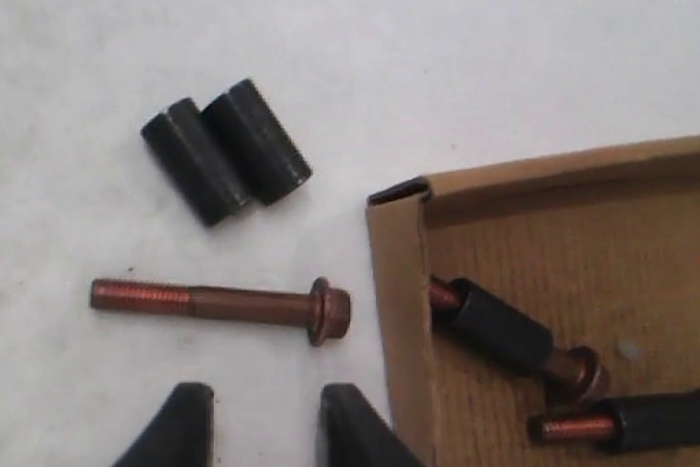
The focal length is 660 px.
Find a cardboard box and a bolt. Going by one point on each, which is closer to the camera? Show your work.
Cardboard box: pixel (589, 240), depth: about 23.4 cm
Bolt: pixel (322, 311), depth: about 19.5 cm
Comparison: 19.5 < 23.4
Closer to the camera: bolt
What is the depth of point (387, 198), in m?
0.20
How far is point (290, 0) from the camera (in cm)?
21.3
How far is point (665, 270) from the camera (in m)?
0.24
